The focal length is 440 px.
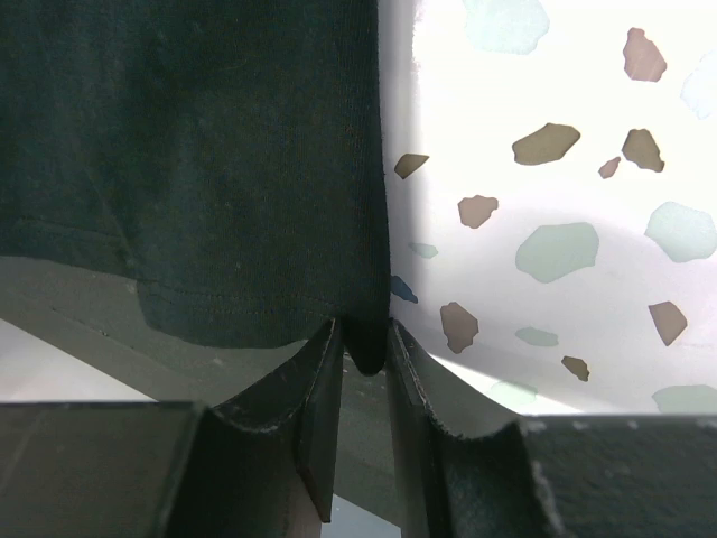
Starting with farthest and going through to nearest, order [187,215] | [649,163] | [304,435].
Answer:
[187,215]
[649,163]
[304,435]

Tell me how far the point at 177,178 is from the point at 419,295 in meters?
0.088

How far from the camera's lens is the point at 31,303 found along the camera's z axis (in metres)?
0.265

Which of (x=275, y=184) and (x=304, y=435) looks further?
(x=275, y=184)

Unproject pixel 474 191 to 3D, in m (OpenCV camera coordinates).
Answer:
(0.027, -0.021, 0.109)

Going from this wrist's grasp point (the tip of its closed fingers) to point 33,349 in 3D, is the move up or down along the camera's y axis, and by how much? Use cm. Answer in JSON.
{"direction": "down", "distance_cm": 3.5}

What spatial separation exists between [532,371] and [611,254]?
0.048 metres

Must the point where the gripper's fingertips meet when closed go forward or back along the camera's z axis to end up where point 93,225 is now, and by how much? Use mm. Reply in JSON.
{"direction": "forward", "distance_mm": 34}

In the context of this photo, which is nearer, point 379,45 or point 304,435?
point 304,435

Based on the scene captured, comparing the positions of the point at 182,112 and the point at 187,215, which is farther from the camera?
the point at 187,215

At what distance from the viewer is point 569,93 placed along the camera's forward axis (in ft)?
0.289

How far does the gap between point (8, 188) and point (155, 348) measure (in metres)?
0.096

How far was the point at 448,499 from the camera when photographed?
0.052 meters

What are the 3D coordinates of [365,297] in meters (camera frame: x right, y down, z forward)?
(-0.001, 0.007, 0.139)

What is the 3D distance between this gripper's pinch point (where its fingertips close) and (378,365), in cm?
1.8

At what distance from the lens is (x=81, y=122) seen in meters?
0.149

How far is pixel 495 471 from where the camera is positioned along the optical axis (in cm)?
3.4

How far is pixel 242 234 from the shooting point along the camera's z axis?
14.5 centimetres

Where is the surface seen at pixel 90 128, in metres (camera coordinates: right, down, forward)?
(-0.094, -0.050, 0.148)

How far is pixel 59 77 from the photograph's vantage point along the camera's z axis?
142 mm

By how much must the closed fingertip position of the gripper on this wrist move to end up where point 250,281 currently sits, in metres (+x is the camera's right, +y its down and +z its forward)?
(-0.040, -0.016, 0.006)

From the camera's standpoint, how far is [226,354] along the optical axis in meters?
0.199

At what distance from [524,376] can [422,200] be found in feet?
0.216

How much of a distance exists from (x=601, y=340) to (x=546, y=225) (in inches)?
1.48

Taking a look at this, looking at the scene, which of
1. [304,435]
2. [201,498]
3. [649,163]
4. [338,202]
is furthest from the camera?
[338,202]

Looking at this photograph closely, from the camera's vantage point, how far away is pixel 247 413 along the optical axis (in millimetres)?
72

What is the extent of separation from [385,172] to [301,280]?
5.0 centimetres
